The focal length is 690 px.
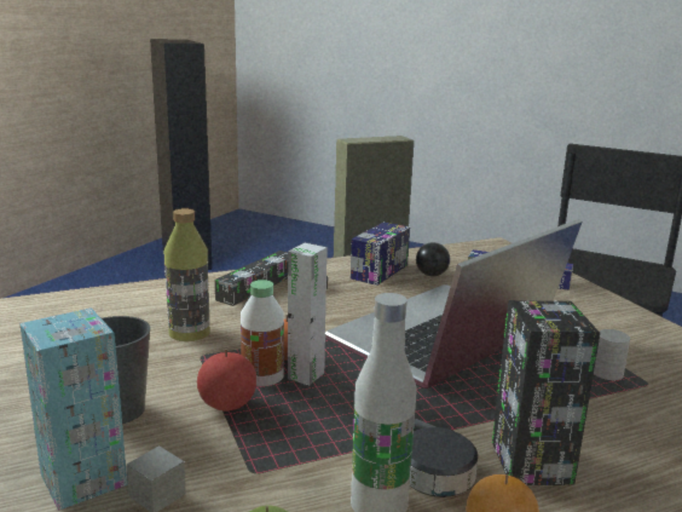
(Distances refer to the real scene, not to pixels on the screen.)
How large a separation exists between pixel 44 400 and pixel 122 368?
0.518ft

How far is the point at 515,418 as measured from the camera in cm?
73.7

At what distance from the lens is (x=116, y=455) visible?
719 millimetres

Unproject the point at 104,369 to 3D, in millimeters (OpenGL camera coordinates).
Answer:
(-233, -113, -682)

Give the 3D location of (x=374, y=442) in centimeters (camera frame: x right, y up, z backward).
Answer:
(3.2, -18.0, -66.5)

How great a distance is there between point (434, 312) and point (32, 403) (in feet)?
2.119

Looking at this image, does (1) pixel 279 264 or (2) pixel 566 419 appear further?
(1) pixel 279 264

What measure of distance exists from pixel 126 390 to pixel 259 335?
7.06 inches

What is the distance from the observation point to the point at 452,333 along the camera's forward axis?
0.912 m

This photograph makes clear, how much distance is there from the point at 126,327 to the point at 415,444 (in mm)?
390

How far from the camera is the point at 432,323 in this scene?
110.5 cm

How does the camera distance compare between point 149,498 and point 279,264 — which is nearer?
point 149,498

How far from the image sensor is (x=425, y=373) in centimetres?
95.5

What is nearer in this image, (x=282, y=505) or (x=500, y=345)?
(x=282, y=505)

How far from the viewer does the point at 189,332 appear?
3.437 feet

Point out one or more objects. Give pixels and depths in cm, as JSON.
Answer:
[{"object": "box", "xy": [75, 404], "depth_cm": 67.5}, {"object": "bottle", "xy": [264, 333], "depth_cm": 90.8}]

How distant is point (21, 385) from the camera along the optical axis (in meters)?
0.921

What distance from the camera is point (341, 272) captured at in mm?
1343
